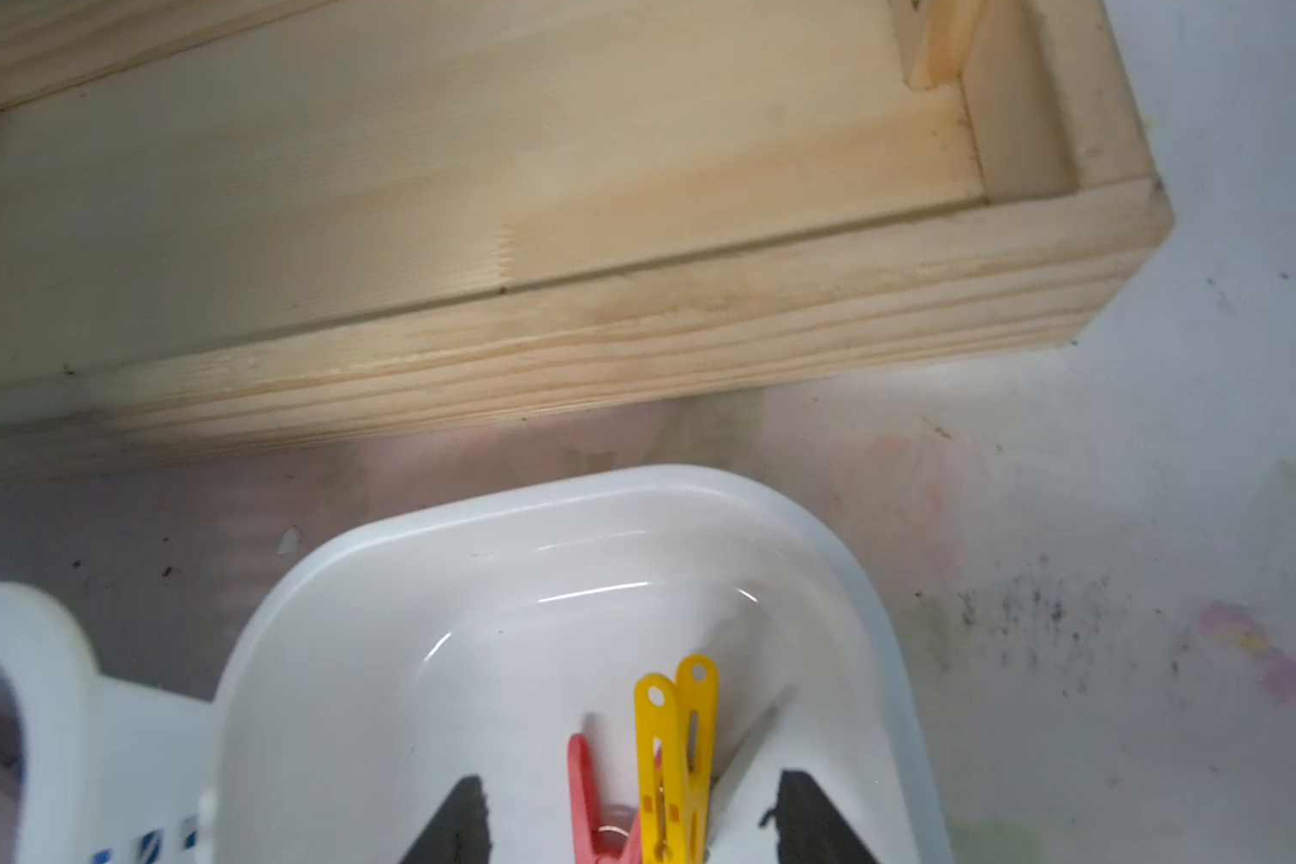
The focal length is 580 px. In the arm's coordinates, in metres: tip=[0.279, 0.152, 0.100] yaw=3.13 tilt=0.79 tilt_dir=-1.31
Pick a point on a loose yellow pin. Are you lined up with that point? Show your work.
Loose yellow pin: at (668, 789)
Going straight down, the gripper lands at: (677, 751)
Offset right in the picture ≈ -0.003 m
Offset up in the picture ≈ -0.009 m
Picture right, in the arm's axes = (cos(yaw), sin(yaw)) = (cos(3.13), sin(3.13)) = (-1.000, 0.012)
Picture up, in the arm's axes = (-sin(yaw), cos(yaw)) = (-0.012, -1.000)
Move = offset right × picture right + offset up × picture up = -0.003 × (-1.000, 0.012) + (-0.009) × (-0.012, -1.000) = (0.003, 0.009) m
Goal = tip + move = (0.279, 0.152) + (0.003, 0.009) = (0.282, 0.161) m
Distance to move = √(0.003² + 0.009²) = 0.009 m
Lined up (within 0.02 m)? 0.009 < 0.02, so yes
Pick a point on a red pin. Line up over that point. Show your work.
Red pin: at (601, 863)
Going straight down, the gripper lands at: (677, 751)
Offset right in the picture ≈ -0.025 m
Offset up in the picture ≈ -0.029 m
Picture right, in the arm's axes = (cos(yaw), sin(yaw)) = (cos(3.13), sin(3.13)) = (-1.000, 0.012)
Picture up, in the arm's axes = (-sin(yaw), cos(yaw)) = (-0.012, -1.000)
Move = offset right × picture right + offset up × picture up = -0.025 × (-1.000, 0.012) + (-0.029) × (-0.012, -1.000) = (0.025, 0.029) m
Goal = tip + move = (0.279, 0.152) + (0.025, 0.029) = (0.304, 0.181) m
Distance to move = √(0.025² + 0.029²) = 0.038 m
Lined up to begin with (within 0.02 m)? 0.038 ≥ 0.02, so no
